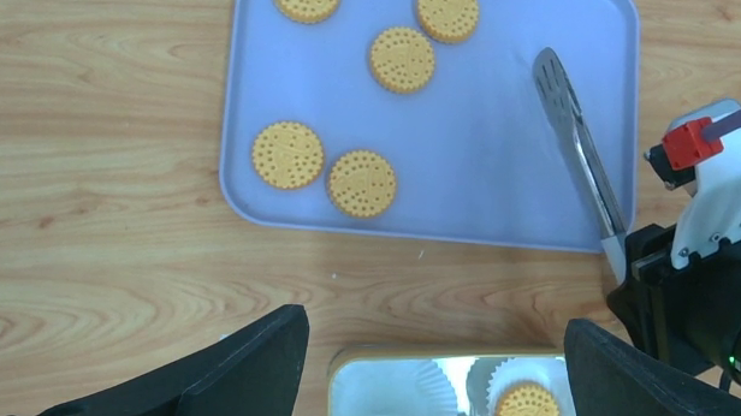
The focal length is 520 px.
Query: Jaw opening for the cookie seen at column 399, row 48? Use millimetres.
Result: 48 millimetres
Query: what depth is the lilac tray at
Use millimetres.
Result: 392 millimetres
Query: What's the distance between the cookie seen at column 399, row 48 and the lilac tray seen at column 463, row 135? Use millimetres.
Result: 78 millimetres
